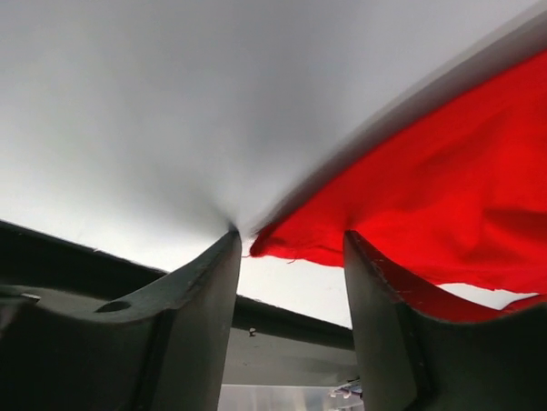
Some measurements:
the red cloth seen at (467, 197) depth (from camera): 15 cm
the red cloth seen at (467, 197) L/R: right
